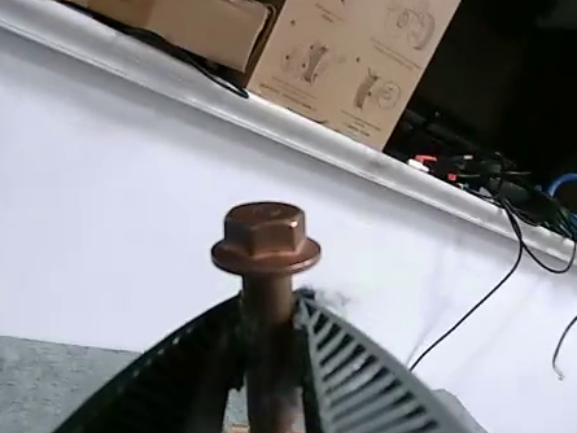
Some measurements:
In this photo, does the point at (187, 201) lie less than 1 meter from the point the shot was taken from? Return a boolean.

True

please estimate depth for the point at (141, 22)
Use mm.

403

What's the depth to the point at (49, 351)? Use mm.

481

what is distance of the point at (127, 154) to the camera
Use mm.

477

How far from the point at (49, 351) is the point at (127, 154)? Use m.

0.177

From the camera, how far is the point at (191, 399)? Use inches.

3.9

